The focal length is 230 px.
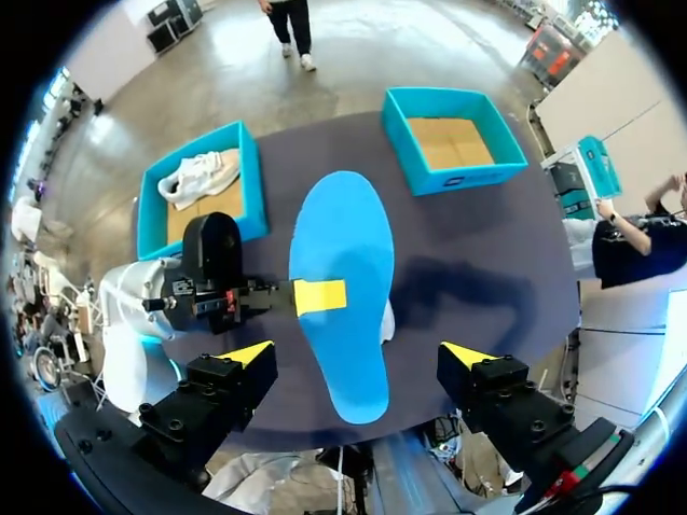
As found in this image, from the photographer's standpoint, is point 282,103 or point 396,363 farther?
point 282,103

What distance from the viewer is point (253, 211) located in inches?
19.38

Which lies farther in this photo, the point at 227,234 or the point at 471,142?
the point at 471,142

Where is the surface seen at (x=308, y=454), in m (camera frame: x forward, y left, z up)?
(1.063, 0.255, -1.286)

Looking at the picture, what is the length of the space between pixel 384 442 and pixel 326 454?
13.10 inches

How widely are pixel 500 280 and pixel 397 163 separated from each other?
471mm

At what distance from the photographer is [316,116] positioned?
1532 mm

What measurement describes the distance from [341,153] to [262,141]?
0.857 ft

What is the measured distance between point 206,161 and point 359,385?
638 mm

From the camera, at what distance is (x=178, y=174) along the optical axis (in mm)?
503

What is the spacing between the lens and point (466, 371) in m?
0.07

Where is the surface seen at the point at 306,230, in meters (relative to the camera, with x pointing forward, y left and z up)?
(0.189, 0.031, 0.023)

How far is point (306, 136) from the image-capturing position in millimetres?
626

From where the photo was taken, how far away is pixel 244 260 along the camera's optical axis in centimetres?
57.3

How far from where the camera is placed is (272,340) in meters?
0.54

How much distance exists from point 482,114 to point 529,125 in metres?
2.08

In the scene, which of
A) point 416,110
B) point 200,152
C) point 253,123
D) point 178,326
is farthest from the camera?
point 253,123

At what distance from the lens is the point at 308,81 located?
1601mm

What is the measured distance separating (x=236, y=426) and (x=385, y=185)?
2.040ft

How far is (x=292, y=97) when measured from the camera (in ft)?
5.16

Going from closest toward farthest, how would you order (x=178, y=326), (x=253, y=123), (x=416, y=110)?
(x=178, y=326)
(x=416, y=110)
(x=253, y=123)

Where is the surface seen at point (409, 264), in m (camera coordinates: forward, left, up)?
(0.571, -0.170, -0.018)

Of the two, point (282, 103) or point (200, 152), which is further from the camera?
point (282, 103)
